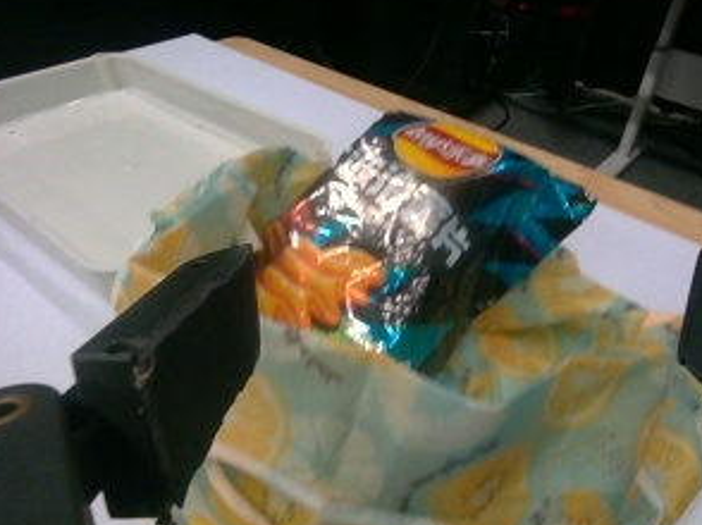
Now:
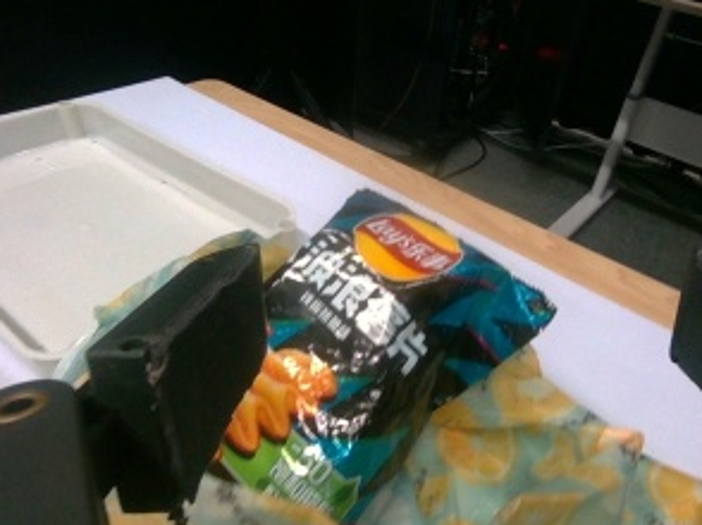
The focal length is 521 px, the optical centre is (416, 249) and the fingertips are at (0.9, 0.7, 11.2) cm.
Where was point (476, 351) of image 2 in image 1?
[517, 252]
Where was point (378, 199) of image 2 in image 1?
[413, 116]
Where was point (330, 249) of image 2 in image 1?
[371, 153]
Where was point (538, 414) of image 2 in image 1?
[580, 305]
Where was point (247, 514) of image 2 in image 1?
[313, 355]
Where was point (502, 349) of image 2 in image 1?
[542, 245]
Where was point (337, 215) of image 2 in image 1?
[376, 124]
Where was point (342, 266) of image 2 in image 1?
[384, 167]
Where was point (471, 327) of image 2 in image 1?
[511, 228]
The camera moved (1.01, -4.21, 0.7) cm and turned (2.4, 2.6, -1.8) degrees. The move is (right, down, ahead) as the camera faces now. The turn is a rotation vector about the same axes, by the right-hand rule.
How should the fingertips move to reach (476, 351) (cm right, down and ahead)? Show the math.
Match in image 1: (517, 252)
Lens distortion: small
Corrected for the turn = (517, 252) rotated by (-2.4, -2.6, 1.8) degrees = (492, 277)
Parallax in y = 277 - 351 = -74 px
Pixels from centre = 277 - 249 = 28 px
Depth = (focal length · move down - pixels from centre · move ahead) / parallax = (521 · (-4.21) - 28 · 0.7) / (-74) = (-2193.41 - 19.6) / (-74) = -2213.01 / (-74) = 29.9 cm
Right of the camera = (x - centre x) · depth / focal length = (476 - 416) · 29.9 / 521 = 3.4 cm
Down from the camera = (y - centre y) · depth / focal length = (351 - 249) · 29.9 / 521 = 5.9 cm
From the fingertips = (right, down, depth) - fingertips = (3.4, 5.9, 29.9) - (0.9, 0.7, 11.2) = (2.5, 5.2, 18.7) cm
If I closed now, would that point be between the fingertips? no
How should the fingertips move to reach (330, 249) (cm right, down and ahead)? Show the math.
Match in image 1: (371, 153)
Lens distortion: small
Corrected for the turn = (371, 153) rotated by (-2.4, -2.6, 1.8) degrees = (350, 173)
Parallax in y = 173 - 249 = -76 px
Pixels from centre = 173 - 249 = -76 px
Depth = (focal length · move down - pixels from centre · move ahead) / parallax = (521 · (-4.21) - (-76) · 0.7) / (-76) = (-2193.41 - (-53.2)) / (-76) = -2140.21 / (-76) = 28.2 cm
Right of the camera = (x - centre x) · depth / focal length = (330 - 416) · 28.2 / 521 = -4.7 cm
Down from the camera = (y - centre y) · depth / focal length = (249 - 249) · 28.2 / 521 = 0.0 cm
From the fingertips = (right, down, depth) - fingertips = (-4.7, 0.0, 28.2) - (0.9, 0.7, 11.2) = (-5.6, -0.7, 17.0) cm
If I closed now, would that point be between the fingertips? no
